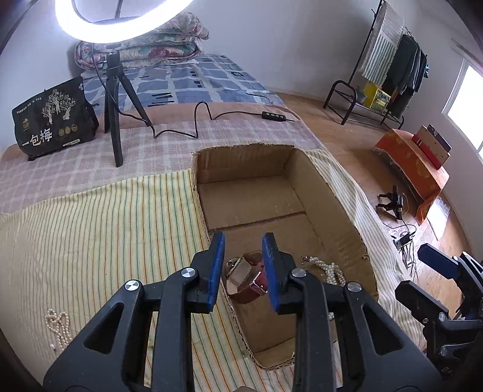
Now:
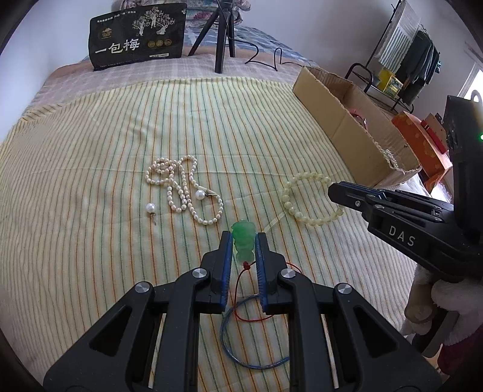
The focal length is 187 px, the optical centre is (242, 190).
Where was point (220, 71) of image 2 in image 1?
[119, 163]
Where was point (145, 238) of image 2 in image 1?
out of view
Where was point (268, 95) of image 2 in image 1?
[150, 209]
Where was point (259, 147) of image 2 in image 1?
hidden
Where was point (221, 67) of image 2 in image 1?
[119, 156]
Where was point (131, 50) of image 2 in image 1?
[47, 142]
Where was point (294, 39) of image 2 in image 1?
[268, 62]
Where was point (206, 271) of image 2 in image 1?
on the gripper
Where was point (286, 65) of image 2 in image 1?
[218, 120]
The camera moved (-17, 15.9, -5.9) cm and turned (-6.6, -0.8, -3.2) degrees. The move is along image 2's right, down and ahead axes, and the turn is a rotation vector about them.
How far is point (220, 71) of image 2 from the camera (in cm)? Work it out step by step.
Match in image 1: (119, 163)
Lens distortion: too large to triangulate
Depth by eye ≈ 33.2 cm
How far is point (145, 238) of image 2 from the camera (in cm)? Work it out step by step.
Match in image 1: out of view, so can't triangulate
Depth by eye ≈ 13.2 cm
